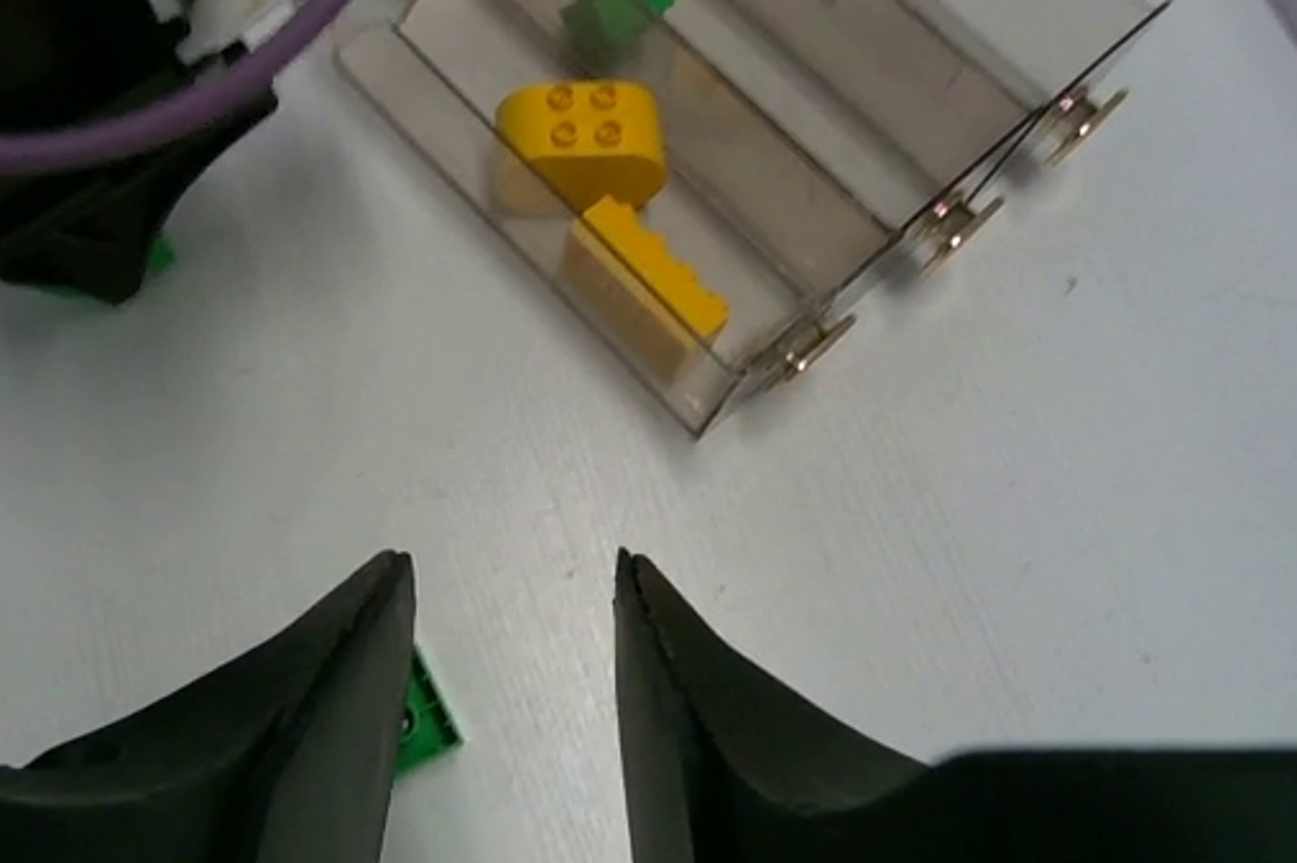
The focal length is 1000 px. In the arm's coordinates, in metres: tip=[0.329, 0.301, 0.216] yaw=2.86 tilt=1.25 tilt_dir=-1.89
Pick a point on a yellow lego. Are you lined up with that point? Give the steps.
Yellow lego: pixel (585, 139)
Where the gripper would land if it went straight down: (469, 726)
Offset right in the picture ~ 0.032 m
Offset up in the picture ~ 0.202 m
Picture right, in the arm's axes = (cos(yaw), sin(yaw)) = (cos(2.86), sin(2.86)) = (-0.961, 0.278)
Picture up, in the arm's axes = (-sin(yaw), cos(yaw)) = (-0.278, -0.961)
Move = offset right * picture right + offset up * picture up = 0.032 * (-0.961, 0.278) + 0.202 * (-0.278, -0.961) = (-0.087, -0.185) m
New position = tip + move = (0.329, 0.301) + (-0.087, -0.185) = (0.242, 0.116) m
Length of the move = sqrt((-0.087)**2 + (-0.185)**2) = 0.204 m
Lined up (within 0.02 m)? 0.204 >= 0.02, so no
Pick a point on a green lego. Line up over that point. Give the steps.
Green lego: pixel (619, 11)
Where the gripper would land if it went straight down: (469, 726)
Offset right in the picture ~ 0.043 m
Offset up in the picture ~ 0.254 m
Picture right, in the arm's axes = (cos(yaw), sin(yaw)) = (cos(2.86), sin(2.86)) = (-0.961, 0.278)
Picture up, in the arm's axes = (-sin(yaw), cos(yaw)) = (-0.278, -0.961)
Move = offset right * picture right + offset up * picture up = 0.043 * (-0.961, 0.278) + 0.254 * (-0.278, -0.961) = (-0.112, -0.232) m
New position = tip + move = (0.329, 0.301) + (-0.112, -0.232) = (0.217, 0.069) m
Length of the move = sqrt((-0.112)**2 + (-0.232)**2) = 0.258 m
Lined up already (within 0.02 m)? 0.258 >= 0.02, so no
